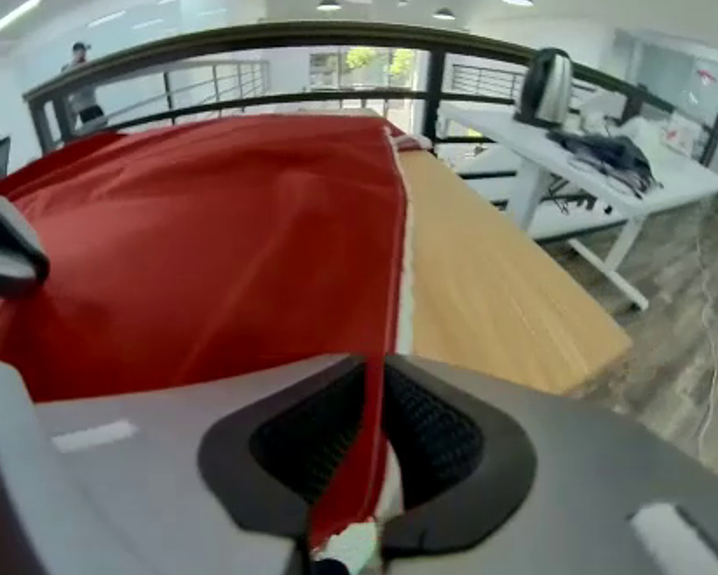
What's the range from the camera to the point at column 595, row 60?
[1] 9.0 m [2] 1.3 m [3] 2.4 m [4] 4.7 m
[3] 2.4 m
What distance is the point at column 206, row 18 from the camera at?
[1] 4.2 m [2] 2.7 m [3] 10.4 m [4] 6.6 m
[2] 2.7 m
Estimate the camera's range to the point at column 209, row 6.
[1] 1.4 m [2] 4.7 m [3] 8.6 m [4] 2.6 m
[4] 2.6 m
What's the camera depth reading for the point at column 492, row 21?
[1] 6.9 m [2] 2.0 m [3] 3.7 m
[3] 3.7 m
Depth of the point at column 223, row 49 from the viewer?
0.5 m
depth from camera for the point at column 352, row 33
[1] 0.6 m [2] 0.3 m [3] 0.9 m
[1] 0.6 m
